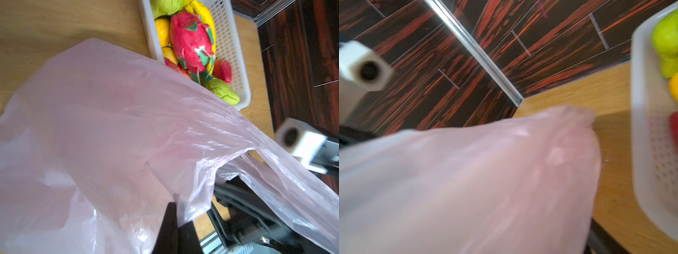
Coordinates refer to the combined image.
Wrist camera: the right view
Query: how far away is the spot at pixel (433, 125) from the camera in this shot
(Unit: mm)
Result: about 580 millimeters
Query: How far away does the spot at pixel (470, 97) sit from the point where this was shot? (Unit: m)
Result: about 0.678 meters
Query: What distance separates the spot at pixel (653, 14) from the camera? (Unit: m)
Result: about 0.319 meters
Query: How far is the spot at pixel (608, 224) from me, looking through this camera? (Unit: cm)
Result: about 21.4 centimeters
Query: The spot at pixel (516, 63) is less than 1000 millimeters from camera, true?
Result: yes
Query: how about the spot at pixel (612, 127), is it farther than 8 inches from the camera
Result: yes
